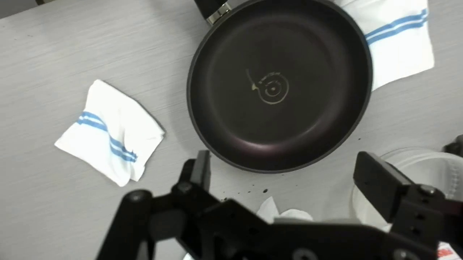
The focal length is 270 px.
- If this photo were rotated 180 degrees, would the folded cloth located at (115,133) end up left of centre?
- no
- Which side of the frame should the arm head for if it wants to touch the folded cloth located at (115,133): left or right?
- left
